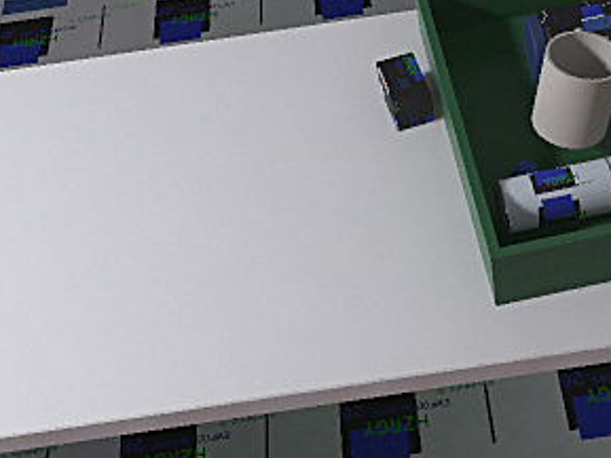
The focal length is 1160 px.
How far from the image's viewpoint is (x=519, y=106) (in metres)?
1.25

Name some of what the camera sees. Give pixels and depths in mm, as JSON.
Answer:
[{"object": "jar", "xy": [601, 17], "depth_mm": 1200}, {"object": "can", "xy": [565, 193], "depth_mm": 1103}, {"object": "box", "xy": [404, 91], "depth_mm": 1234}, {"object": "mug", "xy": [578, 100], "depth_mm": 1100}]

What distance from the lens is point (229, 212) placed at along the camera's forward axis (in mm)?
1235

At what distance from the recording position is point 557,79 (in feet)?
3.60

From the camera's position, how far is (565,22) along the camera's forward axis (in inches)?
47.39

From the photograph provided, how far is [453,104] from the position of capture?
3.835ft

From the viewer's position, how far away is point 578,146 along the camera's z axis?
3.756ft

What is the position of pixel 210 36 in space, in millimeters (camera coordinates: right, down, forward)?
(-203, -414, 2514)

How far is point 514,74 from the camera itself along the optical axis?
127.9 cm

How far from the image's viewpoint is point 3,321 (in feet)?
3.94

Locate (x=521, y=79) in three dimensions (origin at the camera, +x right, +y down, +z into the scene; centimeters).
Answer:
(24.0, -16.7, 127.3)
